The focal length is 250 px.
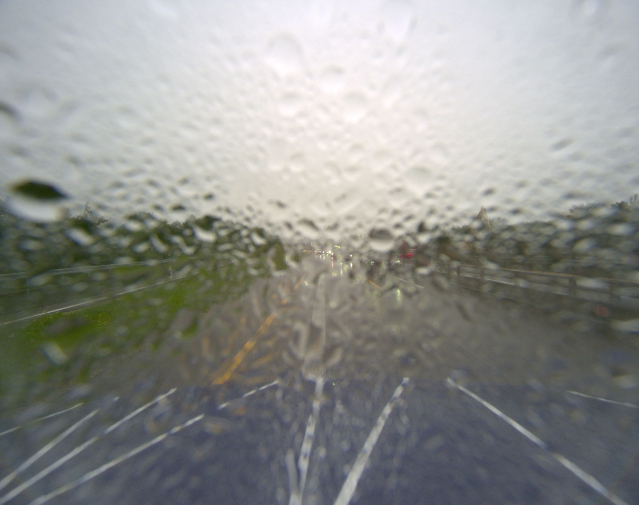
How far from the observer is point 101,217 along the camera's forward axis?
2355cm

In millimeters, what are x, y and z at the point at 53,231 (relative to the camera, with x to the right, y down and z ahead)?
(-18924, -1472, 17936)

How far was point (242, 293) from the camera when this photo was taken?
10.0 m

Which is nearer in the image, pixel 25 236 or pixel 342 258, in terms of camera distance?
pixel 25 236

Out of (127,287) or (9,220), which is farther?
(9,220)

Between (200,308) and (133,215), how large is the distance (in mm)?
35654

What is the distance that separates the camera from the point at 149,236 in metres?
31.6

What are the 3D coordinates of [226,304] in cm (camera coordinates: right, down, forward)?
(-312, 176, 830)

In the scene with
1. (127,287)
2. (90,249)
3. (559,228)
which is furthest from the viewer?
(559,228)

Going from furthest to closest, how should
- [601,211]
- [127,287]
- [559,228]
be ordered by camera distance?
[559,228] > [601,211] > [127,287]

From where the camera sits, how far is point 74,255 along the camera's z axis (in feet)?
66.2

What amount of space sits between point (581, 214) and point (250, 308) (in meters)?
51.5

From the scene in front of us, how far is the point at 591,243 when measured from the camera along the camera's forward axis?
1363 inches

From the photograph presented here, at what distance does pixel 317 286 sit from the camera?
11.2 metres

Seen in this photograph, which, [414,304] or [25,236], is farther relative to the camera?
[25,236]

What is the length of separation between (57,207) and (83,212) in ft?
6.23

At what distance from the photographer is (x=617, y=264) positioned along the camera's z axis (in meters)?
10.6

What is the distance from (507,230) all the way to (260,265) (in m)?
51.7

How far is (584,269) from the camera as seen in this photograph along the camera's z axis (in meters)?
12.5

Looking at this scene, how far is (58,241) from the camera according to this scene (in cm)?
1868

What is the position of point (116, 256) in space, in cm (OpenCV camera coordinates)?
(-2029, 47, 2505)

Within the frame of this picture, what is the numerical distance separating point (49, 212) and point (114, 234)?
9.33 metres

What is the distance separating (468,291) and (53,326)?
39.4 ft
